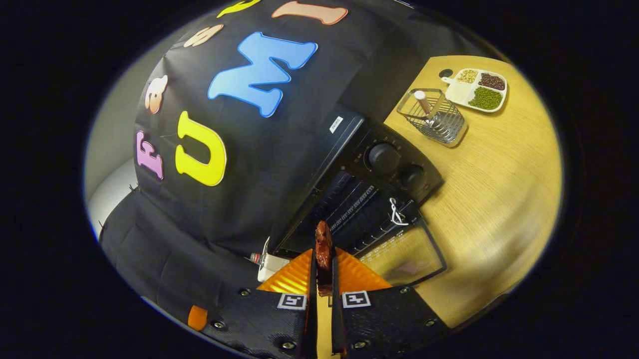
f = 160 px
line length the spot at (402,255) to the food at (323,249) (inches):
6.9
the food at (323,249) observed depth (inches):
4.6
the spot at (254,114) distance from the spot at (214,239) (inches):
31.5
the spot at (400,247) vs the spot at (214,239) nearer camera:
spot at (400,247)
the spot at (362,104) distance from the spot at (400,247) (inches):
17.8
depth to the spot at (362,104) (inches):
17.1
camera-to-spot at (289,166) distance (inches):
22.2
